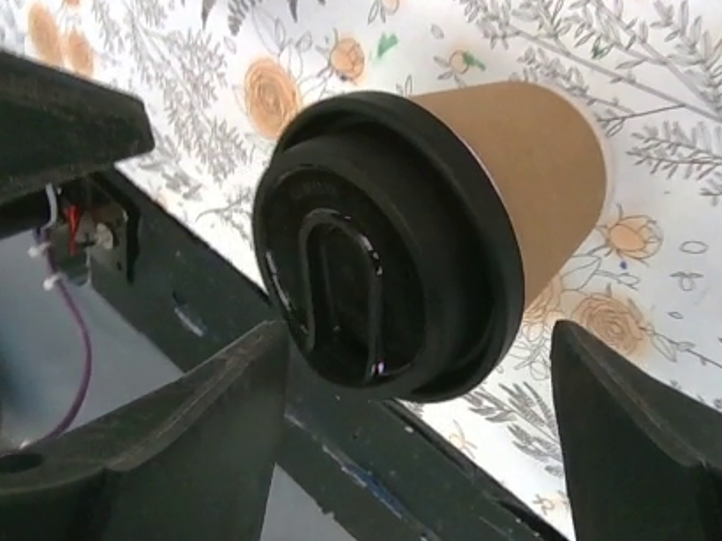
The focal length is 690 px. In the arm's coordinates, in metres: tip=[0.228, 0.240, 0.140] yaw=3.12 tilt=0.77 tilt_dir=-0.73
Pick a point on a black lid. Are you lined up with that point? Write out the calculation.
Black lid: pixel (386, 249)
Where the gripper would land, going straight down: (470, 302)
Offset right in the picture: about -0.020 m
Offset up in the picture: about 0.011 m
Picture right, in the arm's axes = (cos(yaw), sin(yaw)) = (cos(3.12), sin(3.12)) = (-1.000, 0.022)
Picture up, in the arm's axes = (-sin(yaw), cos(yaw)) = (-0.022, -1.000)
Move = offset right * picture right + offset up * picture up = -0.020 * (-1.000, 0.022) + 0.011 * (-0.022, -1.000) = (0.020, -0.011) m
Target = tip + move = (0.228, 0.240) + (0.020, -0.011) = (0.248, 0.229) m
Distance to move = sqrt(0.020^2 + (-0.011)^2) = 0.023 m
Lined up (within 0.02 m)? 0.023 >= 0.02, so no
